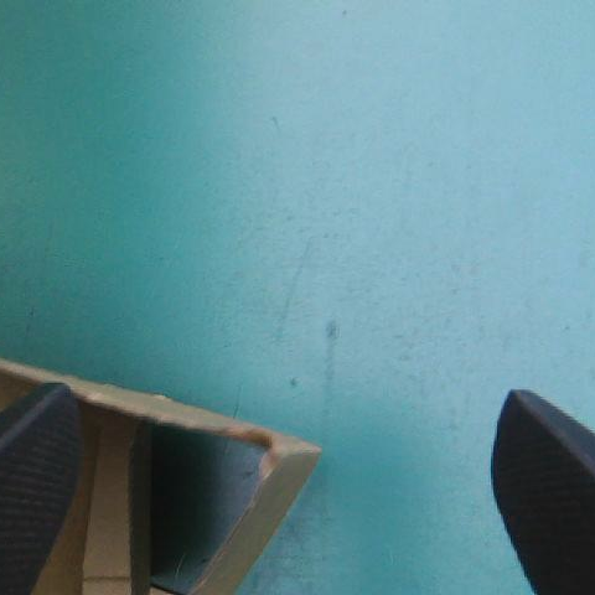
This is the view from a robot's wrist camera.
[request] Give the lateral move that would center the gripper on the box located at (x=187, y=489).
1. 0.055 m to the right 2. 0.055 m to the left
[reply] 2. 0.055 m to the left
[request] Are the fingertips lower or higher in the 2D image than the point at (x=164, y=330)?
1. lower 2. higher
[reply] 1. lower
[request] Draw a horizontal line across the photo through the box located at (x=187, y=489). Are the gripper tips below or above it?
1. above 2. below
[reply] 1. above
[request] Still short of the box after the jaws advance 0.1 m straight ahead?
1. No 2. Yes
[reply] 2. Yes
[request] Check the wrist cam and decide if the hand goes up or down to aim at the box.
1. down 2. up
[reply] 1. down
